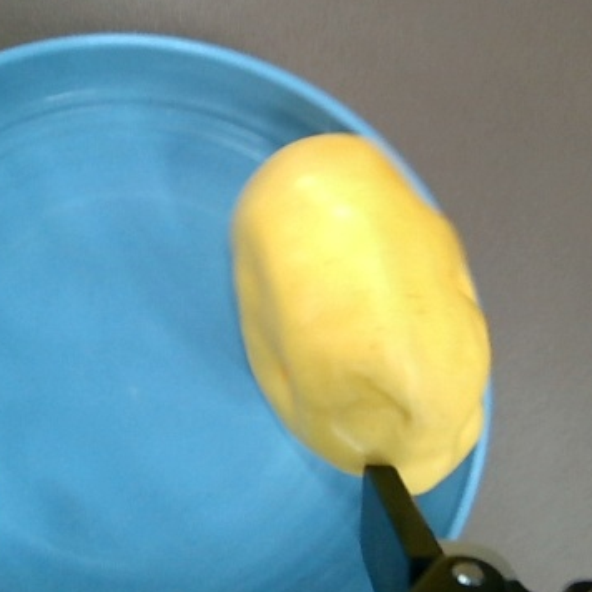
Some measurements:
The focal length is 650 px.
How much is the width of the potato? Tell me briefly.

Width-wise, the potato comes in at 6.0cm.

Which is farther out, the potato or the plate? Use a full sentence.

Depth comparison of the potato and the plate: the farther is the plate.

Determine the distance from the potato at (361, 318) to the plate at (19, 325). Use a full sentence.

The segment joining the potato and the plate has a length of 10.4cm.

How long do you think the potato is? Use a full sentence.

From one end to the other, the potato is roughly 8.8cm.

